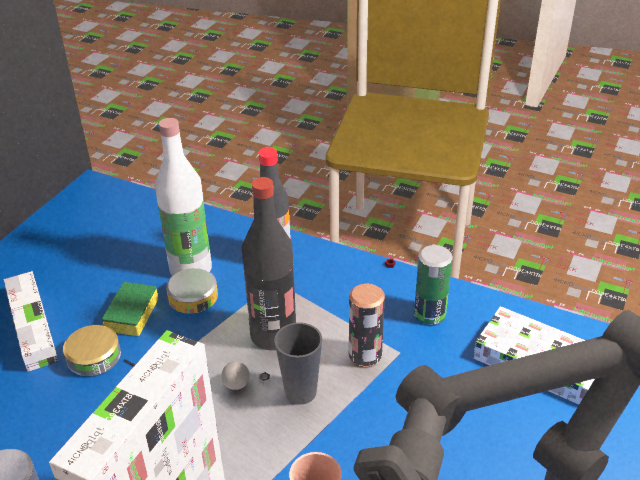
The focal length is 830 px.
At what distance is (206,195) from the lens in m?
3.041

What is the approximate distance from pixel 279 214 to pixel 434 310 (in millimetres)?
306

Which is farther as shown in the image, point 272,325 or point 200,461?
point 272,325

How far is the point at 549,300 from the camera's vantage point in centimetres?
258.2

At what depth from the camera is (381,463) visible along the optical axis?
82.1cm

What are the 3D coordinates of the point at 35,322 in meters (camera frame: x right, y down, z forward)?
(-0.458, 0.133, 1.334)

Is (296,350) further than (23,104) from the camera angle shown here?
No

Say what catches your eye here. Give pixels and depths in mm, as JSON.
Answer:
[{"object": "bottle", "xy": [181, 205], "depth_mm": 1359}, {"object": "sponge", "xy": [130, 308], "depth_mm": 1368}]

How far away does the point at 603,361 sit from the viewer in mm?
904

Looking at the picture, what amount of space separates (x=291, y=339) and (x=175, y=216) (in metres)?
0.308

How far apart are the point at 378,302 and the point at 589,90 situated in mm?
2714

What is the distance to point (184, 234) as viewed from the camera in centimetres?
139.7

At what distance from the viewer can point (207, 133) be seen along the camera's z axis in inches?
132.78

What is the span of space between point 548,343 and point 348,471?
1.230 feet

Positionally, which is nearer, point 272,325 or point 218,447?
point 218,447

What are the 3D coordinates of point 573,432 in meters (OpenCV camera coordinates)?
(0.287, 0.218, 0.938)

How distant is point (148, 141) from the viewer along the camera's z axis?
10.934ft

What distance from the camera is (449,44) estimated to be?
8.186 feet
